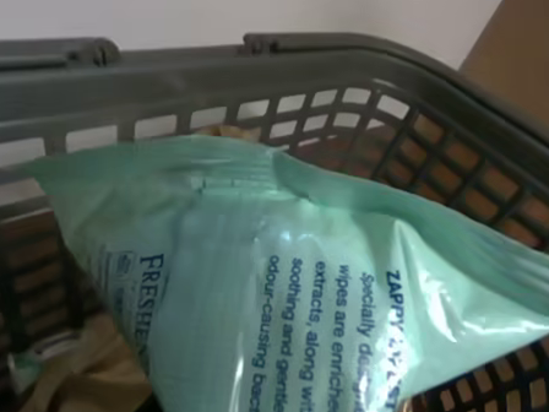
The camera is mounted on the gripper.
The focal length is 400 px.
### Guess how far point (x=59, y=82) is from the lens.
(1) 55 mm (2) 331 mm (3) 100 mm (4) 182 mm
(4)

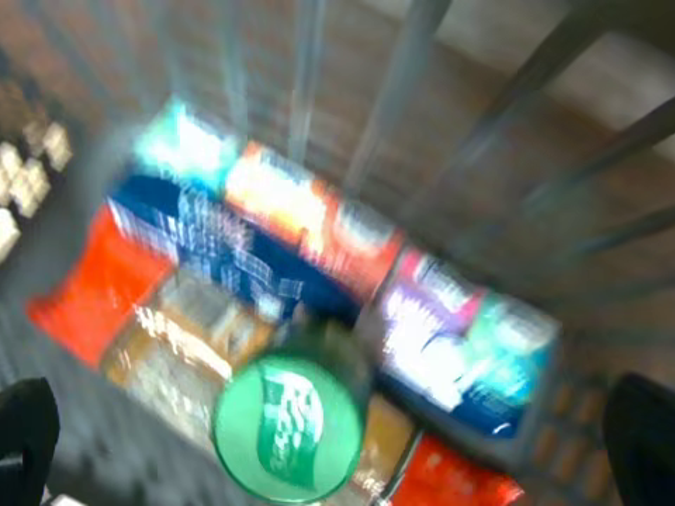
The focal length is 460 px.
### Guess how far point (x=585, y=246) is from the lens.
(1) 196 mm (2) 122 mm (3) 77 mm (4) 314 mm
(1)

